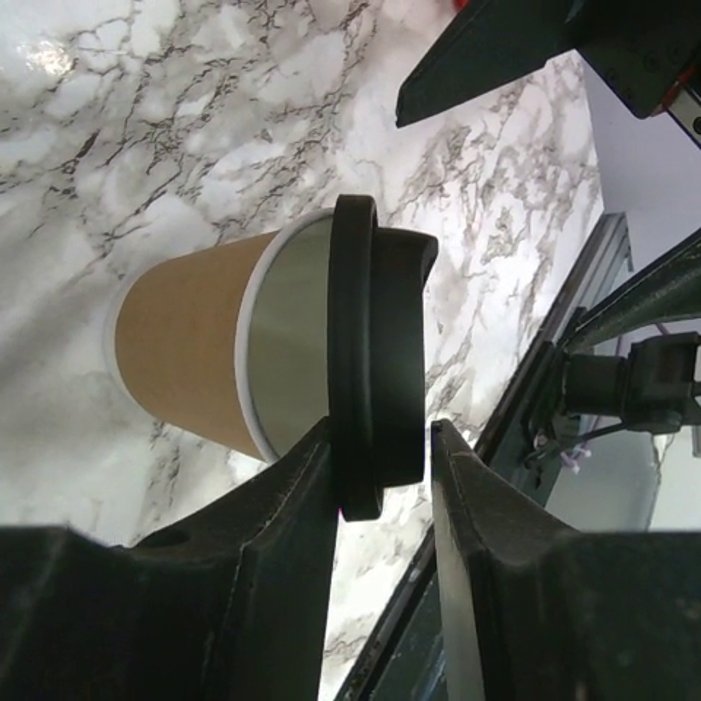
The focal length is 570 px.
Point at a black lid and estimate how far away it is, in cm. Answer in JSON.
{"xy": [378, 266], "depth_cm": 13.0}
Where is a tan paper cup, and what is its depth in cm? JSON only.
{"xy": [216, 335], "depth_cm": 15.3}
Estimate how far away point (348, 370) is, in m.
0.12
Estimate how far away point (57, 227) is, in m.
0.19
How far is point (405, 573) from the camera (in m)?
0.39
